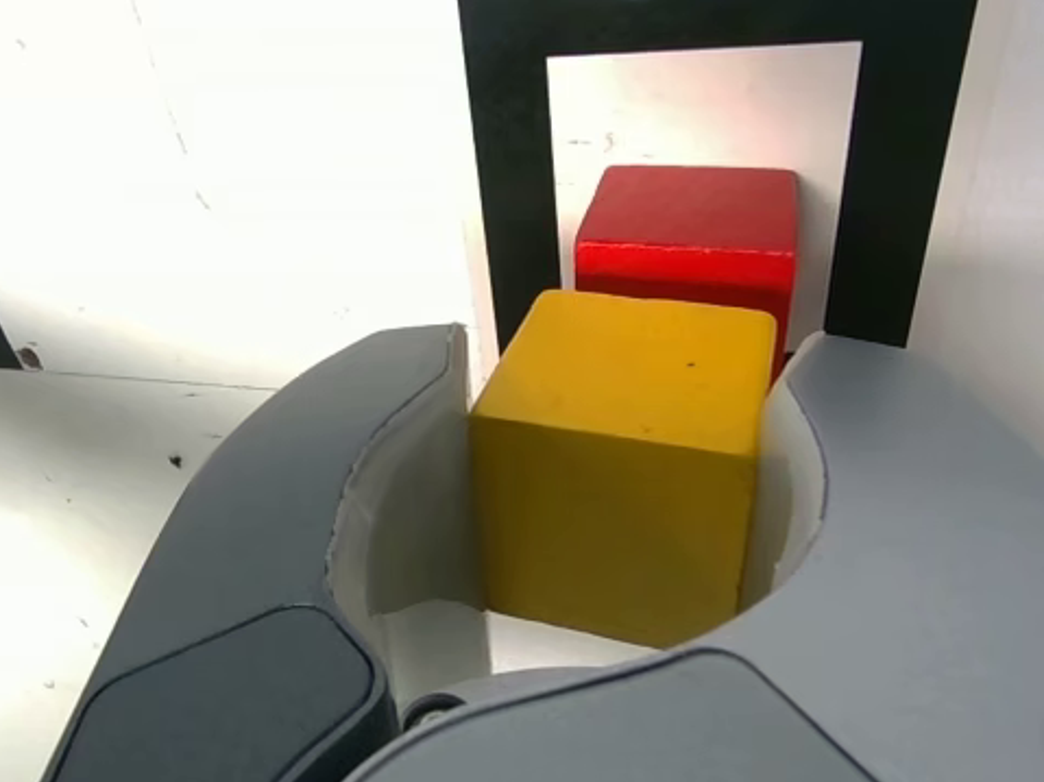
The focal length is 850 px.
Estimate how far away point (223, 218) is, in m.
0.227
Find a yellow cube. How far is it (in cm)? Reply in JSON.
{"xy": [635, 445], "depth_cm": 10.6}
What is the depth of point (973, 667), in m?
0.061
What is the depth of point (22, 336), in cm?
27.7
